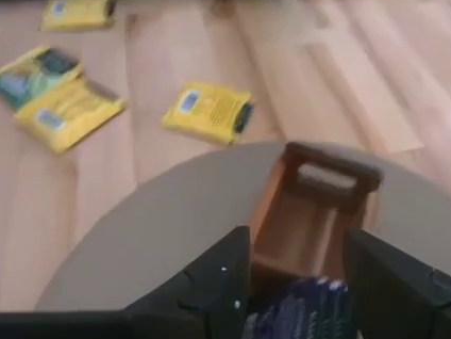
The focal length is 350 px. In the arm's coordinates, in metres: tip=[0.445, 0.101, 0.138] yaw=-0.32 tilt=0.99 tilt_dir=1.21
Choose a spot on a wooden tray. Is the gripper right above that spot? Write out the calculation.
Wooden tray: at (317, 200)
Going straight down, the gripper lands at: (275, 318)
Offset right in the picture ≈ 0.037 m
Offset up in the picture ≈ 0.099 m
Picture right, in the arm's axes = (cos(yaw), sin(yaw)) = (cos(-0.32), sin(-0.32)) = (0.949, -0.315)
Picture up, in the arm's axes = (-sin(yaw), cos(yaw)) = (0.315, 0.949)
Move = offset right × picture right + offset up × picture up = 0.037 × (0.949, -0.315) + 0.099 × (0.315, 0.949) = (0.066, 0.082) m
New position = tip + move = (0.445, 0.101) + (0.066, 0.082) = (0.511, 0.183) m
Length of the move = √(0.066² + 0.082²) = 0.105 m
Lined up (within 0.02 m)? 0.105 ≥ 0.02, so no
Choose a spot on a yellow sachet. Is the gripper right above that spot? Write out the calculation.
Yellow sachet: at (62, 115)
Going straight down, the gripper lands at: (275, 318)
Offset right in the picture ≈ -0.188 m
Offset up in the picture ≈ 0.180 m
Picture right, in the arm's axes = (cos(yaw), sin(yaw)) = (cos(-0.32), sin(-0.32)) = (0.949, -0.315)
Picture up, in the arm's axes = (-sin(yaw), cos(yaw)) = (0.315, 0.949)
Move = offset right × picture right + offset up × picture up = -0.188 × (0.949, -0.315) + 0.180 × (0.315, 0.949) = (-0.122, 0.230) m
New position = tip + move = (0.445, 0.101) + (-0.122, 0.230) = (0.323, 0.331) m
Length of the move = √((-0.122)² + 0.230²) = 0.260 m
Lined up (within 0.02 m)? 0.260 ≥ 0.02, so no
